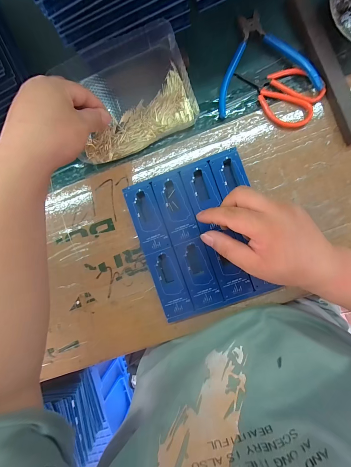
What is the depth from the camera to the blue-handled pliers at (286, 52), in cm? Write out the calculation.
Opposite edges: (256, 11), (220, 118)
True size parallel to the image plane: about 15.1 cm
Apparent size = sqrt((256 - 220)^2 + (118 - 11)^2) = 113 px
Focal length: about 230 px
Distance from the camera = focal length * true size / apparent size = 230 * 15.1 / 113 = 30.7 cm
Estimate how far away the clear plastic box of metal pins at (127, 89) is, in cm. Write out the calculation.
Opposite edges: (48, 73), (171, 26)
True size parallel to the image plane: about 18.1 cm
Apparent size = sqrt((171 - 48)^2 + (73 - 26)^2) = 132 px
Distance from the camera = focal length * true size / apparent size = 230 * 18.1 / 132 = 31.5 cm
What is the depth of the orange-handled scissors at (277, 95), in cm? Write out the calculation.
Opposite edges: (234, 73), (325, 92)
True size parallel to the image plane: about 12.4 cm
Apparent size = sqrt((325 - 234)^2 + (92 - 73)^2) = 93 px
Distance from the camera = focal length * true size / apparent size = 230 * 12.4 / 93 = 30.7 cm
